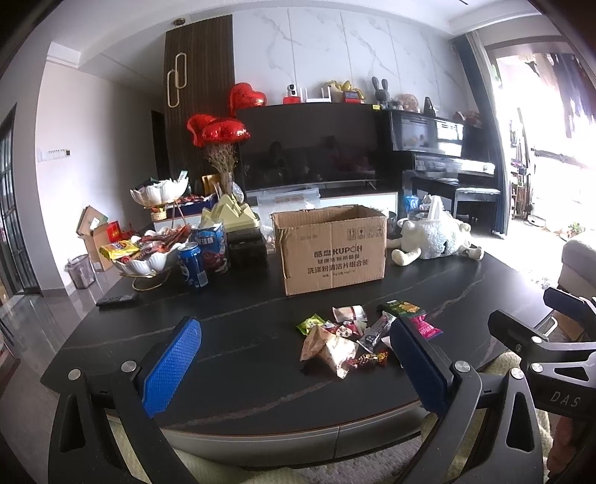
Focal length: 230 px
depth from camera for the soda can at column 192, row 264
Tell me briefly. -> In camera coordinates, the soda can at column 192, row 264 has a depth of 51 cm.
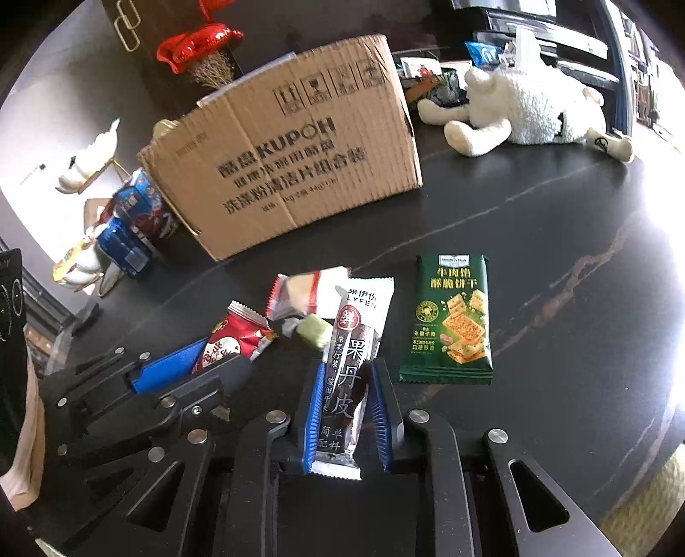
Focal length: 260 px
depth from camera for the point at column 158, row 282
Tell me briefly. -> In camera coordinates, the point at column 158, row 282 has a depth of 31 cm.
